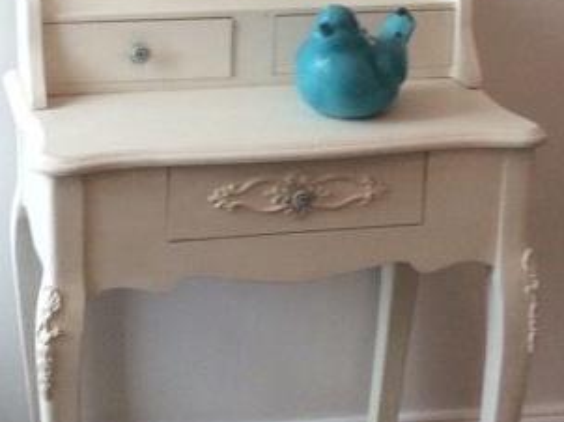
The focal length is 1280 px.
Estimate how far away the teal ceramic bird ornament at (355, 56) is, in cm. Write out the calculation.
Edge pixels: (294, 64), (409, 64)
Physical size ≈ 15.0 cm
Size in pixels = 409 - 294 = 115 px
Distance from the camera = focal length * physical size / size in pixels = 1280 * 15.0 / 115 = 167.0 cm
